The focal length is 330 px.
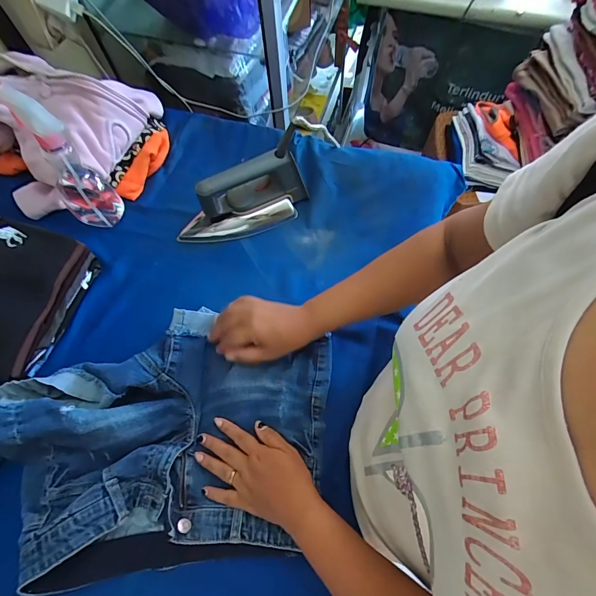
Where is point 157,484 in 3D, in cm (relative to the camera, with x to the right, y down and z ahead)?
(-17.7, 23.9, 40.1)

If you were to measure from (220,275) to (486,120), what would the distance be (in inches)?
35.35

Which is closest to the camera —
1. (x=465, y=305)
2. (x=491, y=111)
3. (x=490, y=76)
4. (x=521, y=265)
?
(x=521, y=265)

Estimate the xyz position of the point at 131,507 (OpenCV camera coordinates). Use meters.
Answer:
(-0.208, 0.265, 0.392)

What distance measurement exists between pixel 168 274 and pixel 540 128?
101.8 cm

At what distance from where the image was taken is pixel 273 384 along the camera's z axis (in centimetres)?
44.9

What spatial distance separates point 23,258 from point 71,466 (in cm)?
29.9

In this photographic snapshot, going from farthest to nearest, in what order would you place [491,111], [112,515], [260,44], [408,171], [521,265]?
[491,111], [260,44], [408,171], [112,515], [521,265]

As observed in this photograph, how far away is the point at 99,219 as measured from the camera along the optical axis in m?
0.59

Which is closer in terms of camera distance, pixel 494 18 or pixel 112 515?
pixel 112 515

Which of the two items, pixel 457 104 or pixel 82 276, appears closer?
pixel 82 276

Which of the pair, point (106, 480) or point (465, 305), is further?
point (106, 480)

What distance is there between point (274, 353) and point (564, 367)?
1.034 feet

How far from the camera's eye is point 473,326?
0.667 feet

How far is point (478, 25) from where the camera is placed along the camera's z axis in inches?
43.45

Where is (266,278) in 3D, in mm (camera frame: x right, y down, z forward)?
(-52, -26, 556)

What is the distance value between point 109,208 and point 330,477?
1.812ft

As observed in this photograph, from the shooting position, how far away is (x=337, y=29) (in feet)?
4.54

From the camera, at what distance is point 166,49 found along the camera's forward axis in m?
0.83

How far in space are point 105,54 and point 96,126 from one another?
1.339 ft

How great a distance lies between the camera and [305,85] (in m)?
1.41

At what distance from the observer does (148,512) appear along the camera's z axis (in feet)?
1.30

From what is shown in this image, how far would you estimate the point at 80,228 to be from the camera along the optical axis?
599mm
